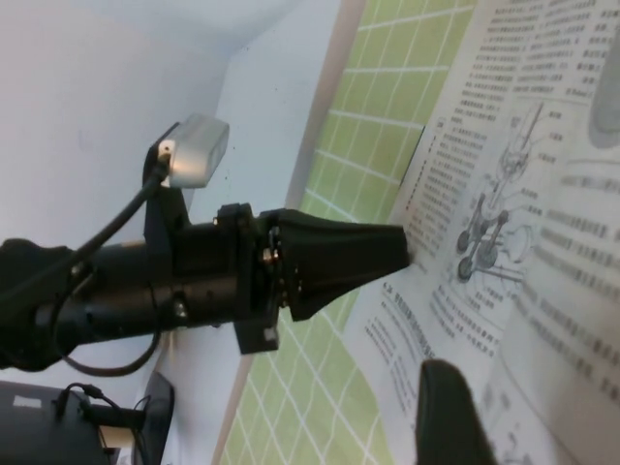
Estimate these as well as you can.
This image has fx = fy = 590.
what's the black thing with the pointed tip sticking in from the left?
it's part of the robot's gripper.
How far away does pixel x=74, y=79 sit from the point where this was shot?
About 1.213 m
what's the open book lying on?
it's lying on a green surface with a grid of pale lines.
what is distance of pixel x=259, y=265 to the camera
About 0.322 m
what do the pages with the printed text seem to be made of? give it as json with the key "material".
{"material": "paper"}
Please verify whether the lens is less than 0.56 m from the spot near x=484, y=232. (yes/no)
Yes
